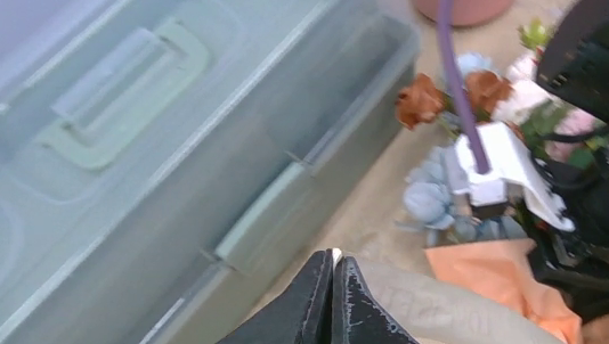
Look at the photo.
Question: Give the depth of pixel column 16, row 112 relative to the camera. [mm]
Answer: 359

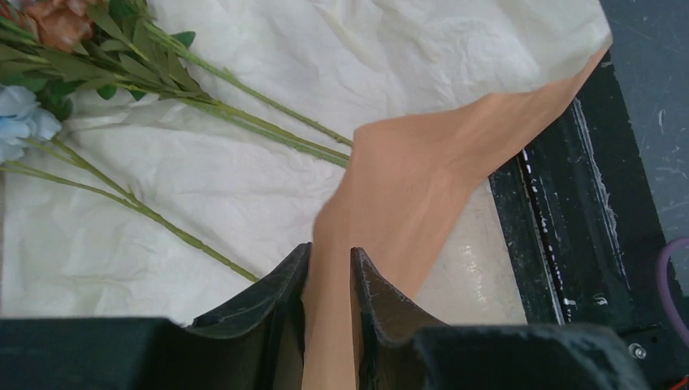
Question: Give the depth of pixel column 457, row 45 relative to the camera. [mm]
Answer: 345

